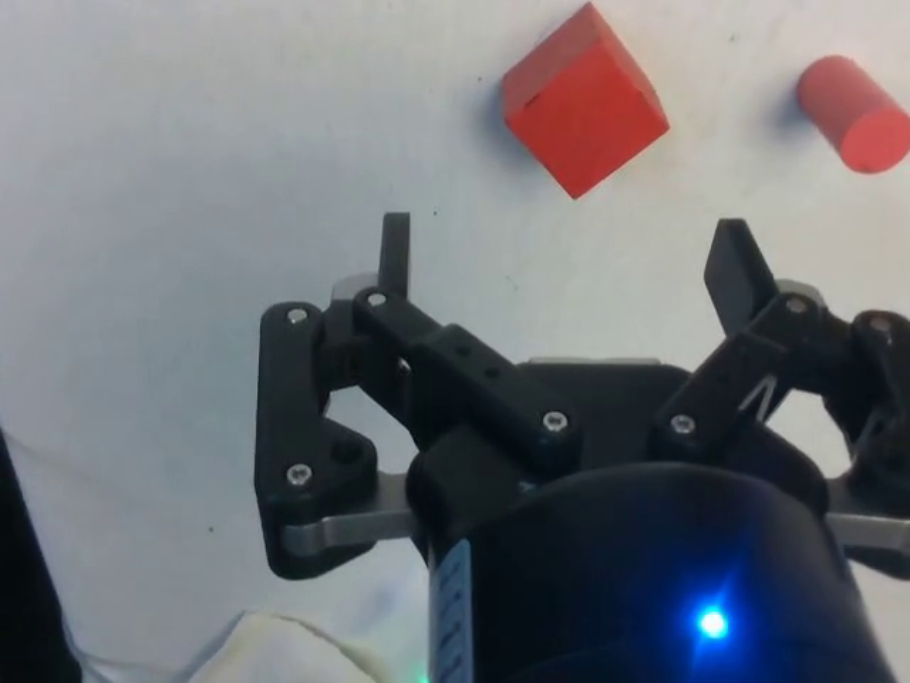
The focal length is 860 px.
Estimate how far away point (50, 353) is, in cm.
50.0
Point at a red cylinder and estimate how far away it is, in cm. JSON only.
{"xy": [860, 120], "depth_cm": 34.3}
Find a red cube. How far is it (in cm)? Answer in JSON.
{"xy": [579, 103], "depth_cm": 34.9}
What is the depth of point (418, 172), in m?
0.424
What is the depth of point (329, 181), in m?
0.428
